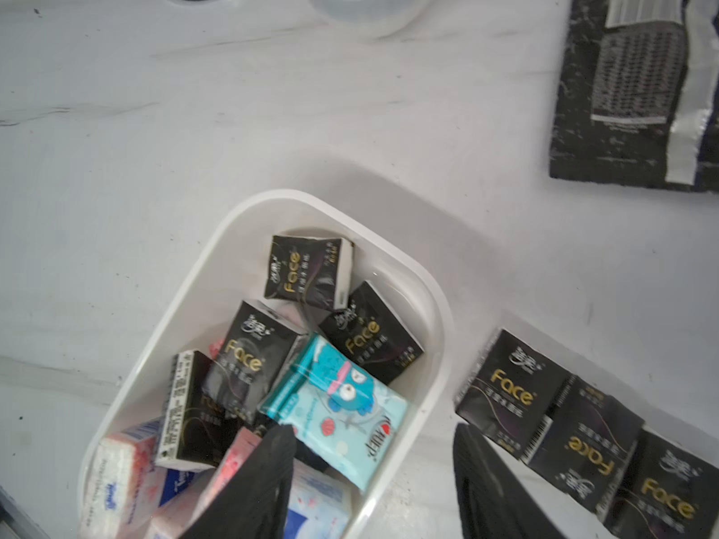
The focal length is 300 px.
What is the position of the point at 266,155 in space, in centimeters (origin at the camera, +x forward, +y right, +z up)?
(26.8, -8.0, 9.3)

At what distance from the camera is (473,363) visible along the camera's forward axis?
216 millimetres

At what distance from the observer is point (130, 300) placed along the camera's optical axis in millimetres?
280

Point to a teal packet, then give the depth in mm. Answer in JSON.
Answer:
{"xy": [337, 401], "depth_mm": 176}

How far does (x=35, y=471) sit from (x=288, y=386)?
278mm

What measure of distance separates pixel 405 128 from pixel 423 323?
5.77 inches

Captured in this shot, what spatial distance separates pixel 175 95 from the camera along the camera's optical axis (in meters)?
0.295

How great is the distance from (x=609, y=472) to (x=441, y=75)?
284 millimetres

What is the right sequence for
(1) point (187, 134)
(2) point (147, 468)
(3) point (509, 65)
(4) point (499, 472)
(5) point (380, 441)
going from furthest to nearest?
(1) point (187, 134), (3) point (509, 65), (2) point (147, 468), (5) point (380, 441), (4) point (499, 472)

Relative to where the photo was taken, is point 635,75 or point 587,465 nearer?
point 587,465

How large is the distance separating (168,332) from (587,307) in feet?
0.945

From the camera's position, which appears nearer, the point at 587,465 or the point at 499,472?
the point at 499,472

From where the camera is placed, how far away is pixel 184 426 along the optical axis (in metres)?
0.193

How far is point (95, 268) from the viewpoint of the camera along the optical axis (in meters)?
0.291

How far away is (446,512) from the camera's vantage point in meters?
0.210

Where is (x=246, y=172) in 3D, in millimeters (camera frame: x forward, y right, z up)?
(270, -98, 79)

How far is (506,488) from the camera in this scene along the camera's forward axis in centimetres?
6.7

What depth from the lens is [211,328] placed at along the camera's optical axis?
23.3 cm

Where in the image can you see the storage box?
(426, 299)

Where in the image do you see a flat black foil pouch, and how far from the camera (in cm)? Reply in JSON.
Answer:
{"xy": [683, 93], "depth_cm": 19.3}
